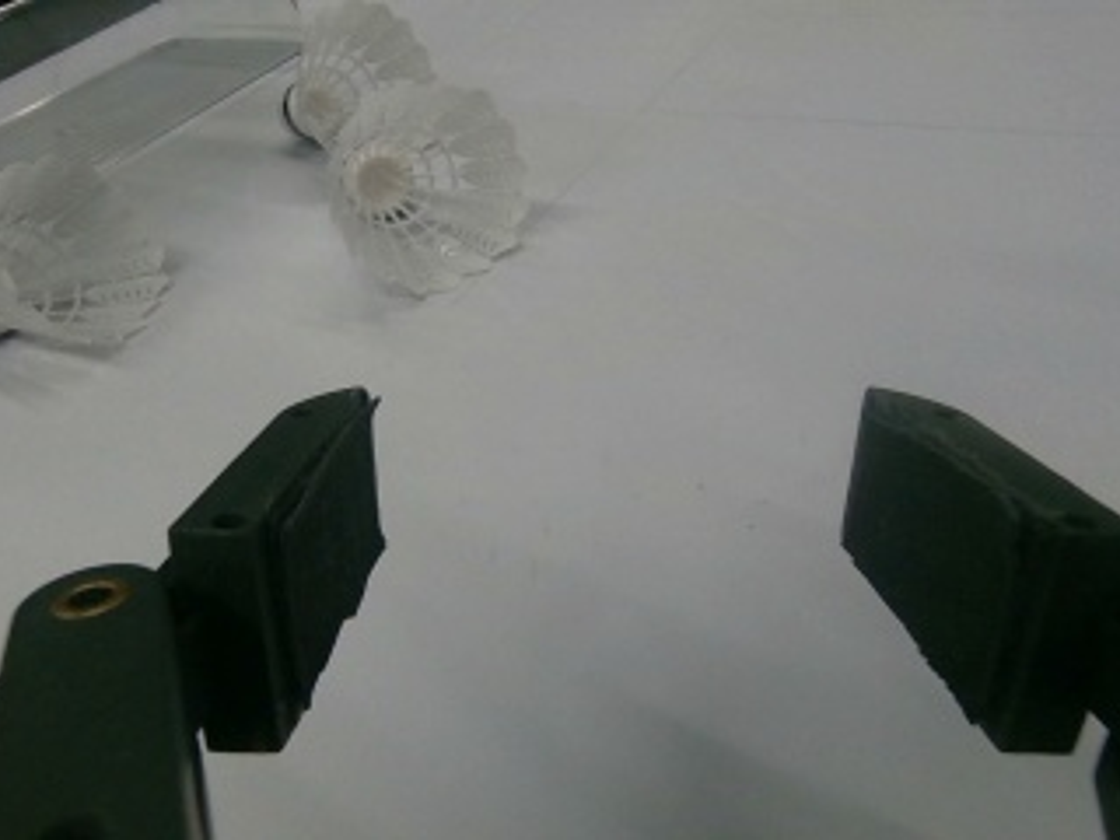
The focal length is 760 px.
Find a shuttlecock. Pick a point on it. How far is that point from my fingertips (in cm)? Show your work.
Where the fingertips would meet: at (611, 478), depth ≈ 11.2 cm
Shuttlecock: at (54, 278), depth ≈ 27.5 cm
Forward = object depth - fingertip depth = 27.5 - 11.2 = 16.3 cm
Right of the fingertips ≈ -19.0 cm
Down from the fingertips ≈ -6.1 cm
Straight-line distance = √(forward² + right² + down²) = √(16.3² + (-19.0)² + (-6.1)²) = 25.8 cm
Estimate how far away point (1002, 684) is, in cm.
7.5
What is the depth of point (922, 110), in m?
0.272
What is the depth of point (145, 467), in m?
0.210
